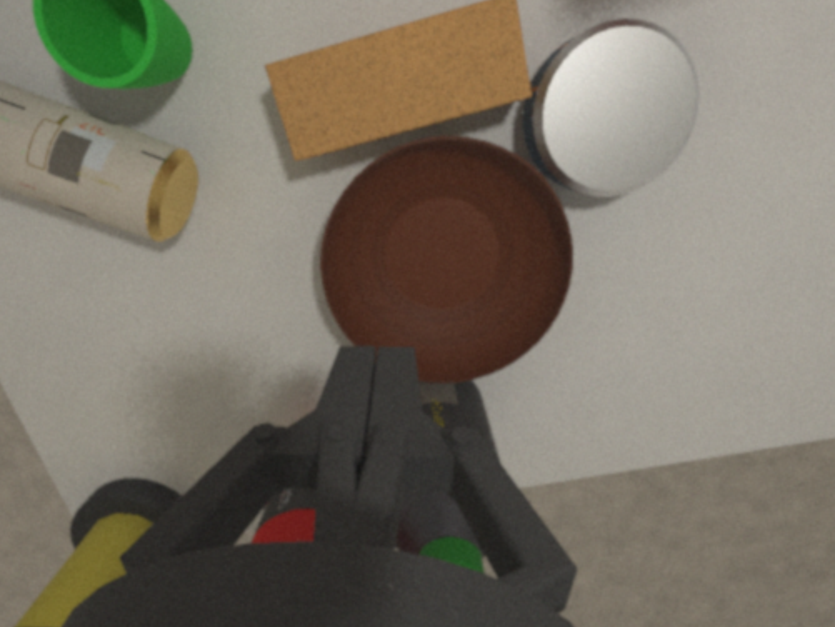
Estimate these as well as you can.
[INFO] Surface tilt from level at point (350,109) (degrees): 0 degrees
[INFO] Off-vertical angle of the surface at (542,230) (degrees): 45 degrees
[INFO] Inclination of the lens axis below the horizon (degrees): 70 degrees
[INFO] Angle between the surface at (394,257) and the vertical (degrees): 88 degrees
